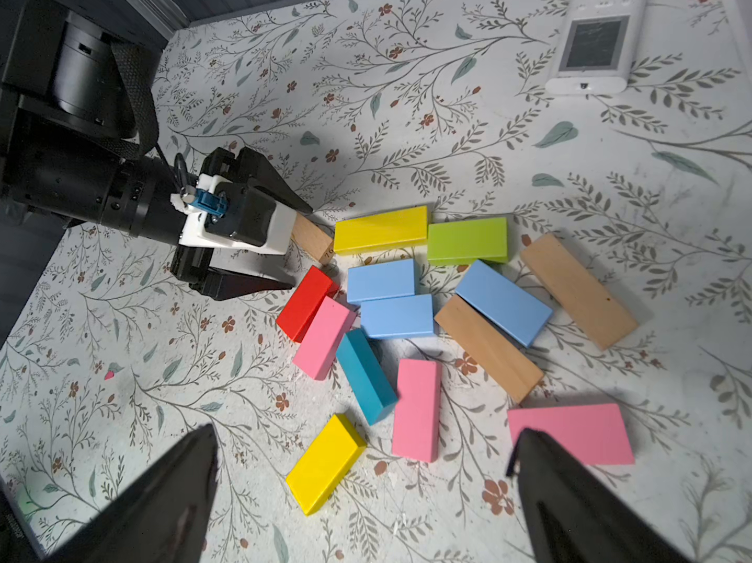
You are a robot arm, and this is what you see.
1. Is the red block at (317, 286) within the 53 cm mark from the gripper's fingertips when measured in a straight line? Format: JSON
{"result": true}
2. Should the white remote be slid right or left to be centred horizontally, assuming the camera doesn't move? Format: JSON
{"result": "left"}
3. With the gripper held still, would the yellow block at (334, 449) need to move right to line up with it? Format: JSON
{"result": true}
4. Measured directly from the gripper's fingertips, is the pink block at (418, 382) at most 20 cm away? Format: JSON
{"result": true}
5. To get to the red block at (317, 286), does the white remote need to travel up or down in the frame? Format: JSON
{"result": "down"}
